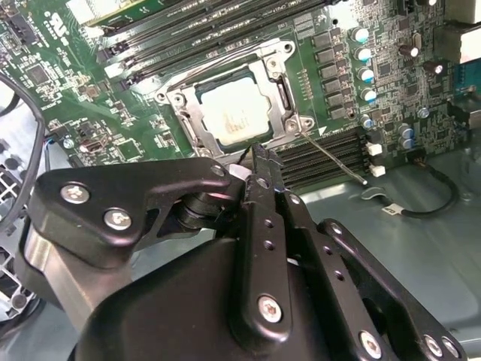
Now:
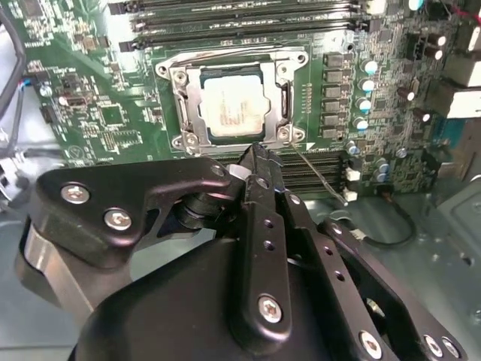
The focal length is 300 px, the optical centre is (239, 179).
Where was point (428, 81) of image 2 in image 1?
[430, 30]
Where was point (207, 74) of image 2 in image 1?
[201, 89]
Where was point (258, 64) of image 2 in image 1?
[247, 65]
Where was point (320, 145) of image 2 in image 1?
[333, 127]
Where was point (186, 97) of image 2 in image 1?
[189, 115]
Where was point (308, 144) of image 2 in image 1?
[320, 130]
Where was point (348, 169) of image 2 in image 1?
[368, 144]
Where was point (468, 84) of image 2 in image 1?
[474, 21]
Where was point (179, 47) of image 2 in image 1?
[170, 71]
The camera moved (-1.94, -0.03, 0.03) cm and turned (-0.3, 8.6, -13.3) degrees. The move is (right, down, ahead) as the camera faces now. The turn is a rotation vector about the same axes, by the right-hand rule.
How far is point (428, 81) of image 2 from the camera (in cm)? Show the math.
In image 1: (430, 30)
Lens distortion: small
Without the rotation = (430, 30) rotated by (0.3, -8.6, 13.3) degrees = (398, 80)
Parallax in x = 398 − 428 = -30 px
Pixels from centre = 398 − 239 = 159 px
Depth = (focal length × move right − pixels from centre × move ahead) / parallax = (300 × (-1.94) − 159 × 0.03) / (-30) = (-582 − 4.77) / (-30) = -586.77 / (-30) = 19.6 cm
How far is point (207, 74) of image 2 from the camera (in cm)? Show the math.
In image 1: (201, 89)
Lens distortion: small
Without the rotation = (201, 89) rotated by (0.3, -8.6, 13.3) degrees = (177, 73)
Parallax in x = 177 − 207 = -30 px
Pixels from centre = 177 − 239 = -62 px
Depth = (focal length × move right − pixels from centre × move ahead) / parallax = (300 × (-1.94) − (-62) × 0.03) / (-30) = (-582 − (-1.86)) / (-30) = -580.14 / (-30) = 19.3 cm
